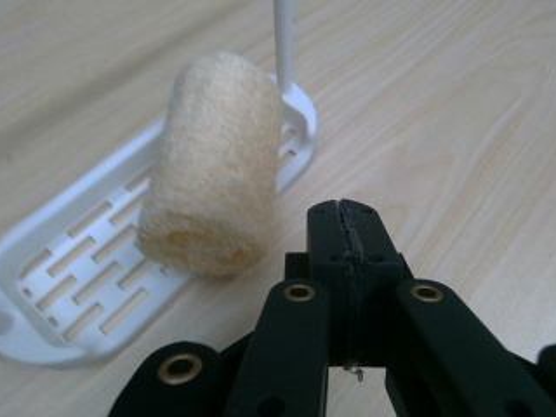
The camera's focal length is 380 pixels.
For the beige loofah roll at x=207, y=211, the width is 0.04 m.
